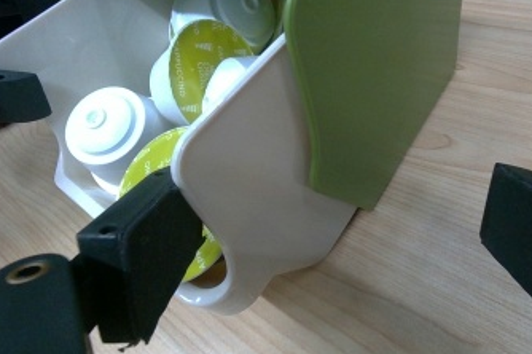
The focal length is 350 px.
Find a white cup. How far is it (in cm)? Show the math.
Position in the image: (113, 123)
Endpoints: (82, 164), (140, 96)
Apparent size = sqrt((140 - 82)**2 + (164 - 96)**2) = 89 px
True size ~ 3.9 cm
Depth = focal length * true size / apparent size = 350 * 3.9 / 89 = 15.3 cm
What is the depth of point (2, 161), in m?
0.31
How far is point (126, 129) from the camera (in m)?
0.15
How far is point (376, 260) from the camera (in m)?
0.17
